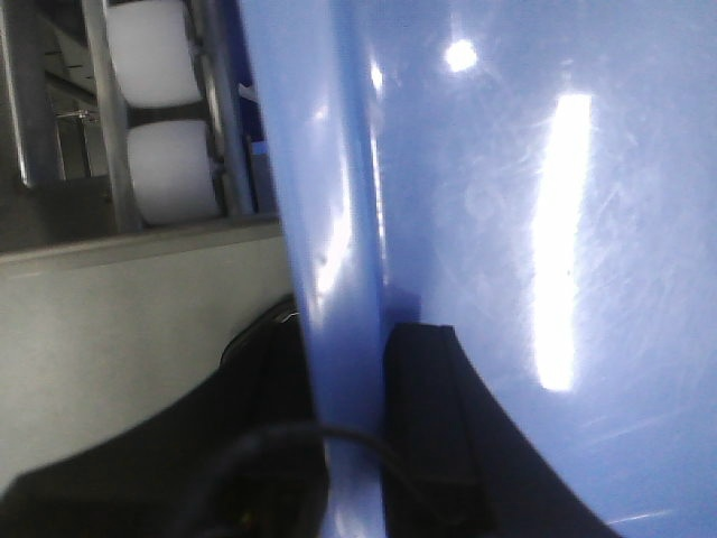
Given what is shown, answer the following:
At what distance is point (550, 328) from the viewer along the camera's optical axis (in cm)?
14.3

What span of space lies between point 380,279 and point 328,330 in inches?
2.03

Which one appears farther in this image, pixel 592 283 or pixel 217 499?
pixel 592 283

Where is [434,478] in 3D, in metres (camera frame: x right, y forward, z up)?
(0.011, 0.066, -0.028)

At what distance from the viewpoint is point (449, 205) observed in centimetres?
13.3

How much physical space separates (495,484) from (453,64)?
9.2 cm

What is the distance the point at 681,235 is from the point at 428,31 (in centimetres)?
8.0

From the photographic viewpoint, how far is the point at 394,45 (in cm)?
12.5

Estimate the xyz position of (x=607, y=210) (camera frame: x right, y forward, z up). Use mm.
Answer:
(63, 134, 8)

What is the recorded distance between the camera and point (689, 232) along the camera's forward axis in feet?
0.45

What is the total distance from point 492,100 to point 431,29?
0.069 ft

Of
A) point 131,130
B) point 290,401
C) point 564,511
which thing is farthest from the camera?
point 131,130

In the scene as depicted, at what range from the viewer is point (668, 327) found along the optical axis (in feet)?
0.47

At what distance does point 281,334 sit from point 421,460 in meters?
0.04

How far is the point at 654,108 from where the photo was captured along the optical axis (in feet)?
0.43

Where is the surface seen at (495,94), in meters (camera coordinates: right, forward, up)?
(0.034, 0.126, 0.034)

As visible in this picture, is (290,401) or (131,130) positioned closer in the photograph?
(290,401)

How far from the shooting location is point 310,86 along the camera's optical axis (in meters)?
0.08

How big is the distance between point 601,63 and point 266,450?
11.1 cm

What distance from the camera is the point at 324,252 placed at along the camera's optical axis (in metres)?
0.09

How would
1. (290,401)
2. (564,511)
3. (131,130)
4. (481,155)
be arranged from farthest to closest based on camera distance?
(131,130) > (481,155) > (290,401) > (564,511)

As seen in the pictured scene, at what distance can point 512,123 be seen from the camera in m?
0.13

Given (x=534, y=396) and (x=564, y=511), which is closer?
(x=564, y=511)
